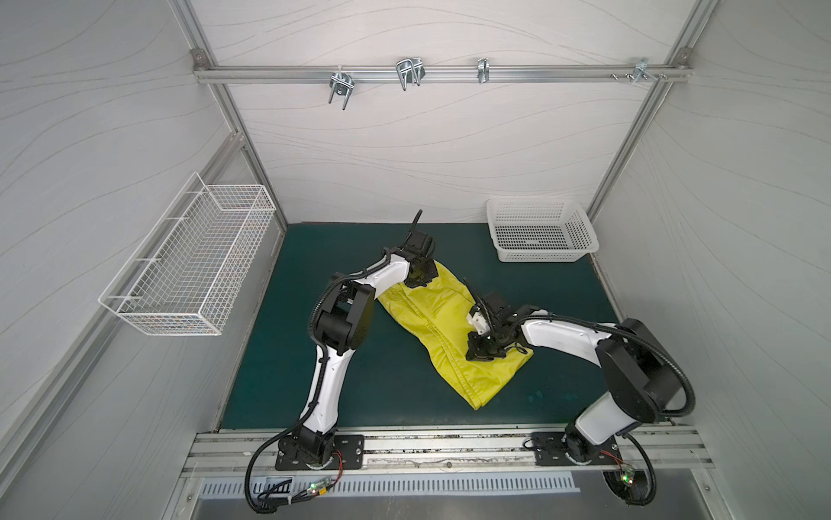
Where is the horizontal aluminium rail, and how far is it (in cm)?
(646, 73), 75.6 cm
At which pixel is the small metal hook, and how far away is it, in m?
(483, 76), 0.792 m
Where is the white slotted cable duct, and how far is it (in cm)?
(572, 484), 71.6 cm
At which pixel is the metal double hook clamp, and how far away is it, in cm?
(411, 71), 78.2 cm
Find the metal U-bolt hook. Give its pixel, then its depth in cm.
(342, 83), 80.5 cm
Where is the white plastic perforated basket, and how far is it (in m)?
(560, 230), 1.214 m
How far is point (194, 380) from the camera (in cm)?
77.3
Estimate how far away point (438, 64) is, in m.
0.832
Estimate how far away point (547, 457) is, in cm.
74.2
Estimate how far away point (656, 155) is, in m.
0.909
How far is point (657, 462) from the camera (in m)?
0.748
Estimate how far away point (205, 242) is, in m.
0.759
